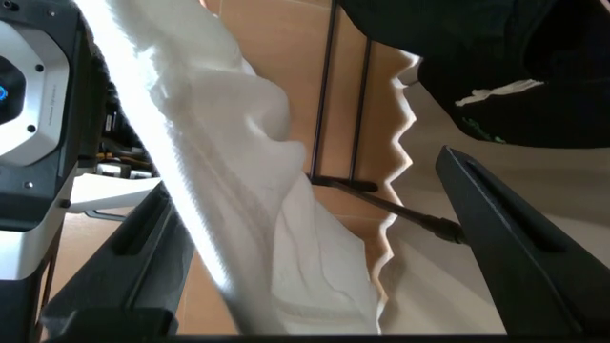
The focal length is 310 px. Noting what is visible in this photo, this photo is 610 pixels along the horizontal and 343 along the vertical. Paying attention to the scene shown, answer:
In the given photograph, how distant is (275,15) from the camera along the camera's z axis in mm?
1134

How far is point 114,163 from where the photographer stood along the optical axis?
1.03 m

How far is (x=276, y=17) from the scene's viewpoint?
113.5 cm

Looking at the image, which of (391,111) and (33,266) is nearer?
(33,266)

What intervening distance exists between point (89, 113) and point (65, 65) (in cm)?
7.5

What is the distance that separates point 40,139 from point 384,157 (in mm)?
1113

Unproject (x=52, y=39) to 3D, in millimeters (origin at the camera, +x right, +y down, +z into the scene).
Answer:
(-270, -144, 329)

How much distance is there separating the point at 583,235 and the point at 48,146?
2.735 feet

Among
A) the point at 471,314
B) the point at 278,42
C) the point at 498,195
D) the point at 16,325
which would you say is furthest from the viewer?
the point at 278,42

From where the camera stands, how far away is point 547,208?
632 mm

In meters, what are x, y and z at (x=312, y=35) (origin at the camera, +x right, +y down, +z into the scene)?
(0.036, -0.521, 1.171)

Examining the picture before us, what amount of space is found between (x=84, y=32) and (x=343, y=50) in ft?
3.25

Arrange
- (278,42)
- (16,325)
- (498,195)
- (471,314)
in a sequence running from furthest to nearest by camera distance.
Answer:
1. (278,42)
2. (471,314)
3. (16,325)
4. (498,195)

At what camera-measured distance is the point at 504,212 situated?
9.4 cm

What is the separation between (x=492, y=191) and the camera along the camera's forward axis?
4.17 inches

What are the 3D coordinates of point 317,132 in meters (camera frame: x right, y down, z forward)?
(0.059, -0.153, 1.200)

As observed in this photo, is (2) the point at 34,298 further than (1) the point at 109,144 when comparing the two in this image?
No

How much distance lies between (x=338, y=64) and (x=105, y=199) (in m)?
0.94

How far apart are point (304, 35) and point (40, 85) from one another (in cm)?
98.7

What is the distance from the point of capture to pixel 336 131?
4.006 feet

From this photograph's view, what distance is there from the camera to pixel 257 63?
113.4 cm

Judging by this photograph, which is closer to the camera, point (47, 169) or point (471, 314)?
point (47, 169)

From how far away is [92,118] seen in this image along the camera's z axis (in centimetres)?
41.1
